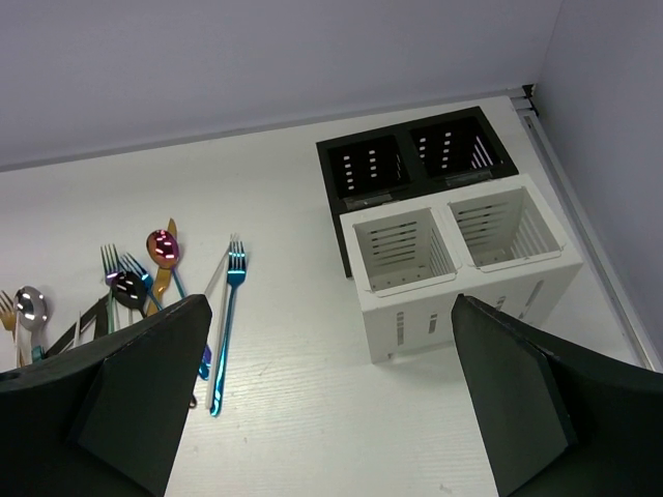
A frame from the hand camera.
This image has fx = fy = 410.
Query: Does the spot at (94,291) fall at a range of less than 30 cm from the camera?
A) Yes B) No
Result: B) No
Query: what depth is the spot at (78,21) at
A) 98.2 cm B) 17.4 cm C) 55.2 cm D) 31.0 cm
Result: C) 55.2 cm
Query: Assess if the spot at (520,97) is at a larger distance from the camera than the spot at (285,214).
A) No B) Yes
Result: B) Yes
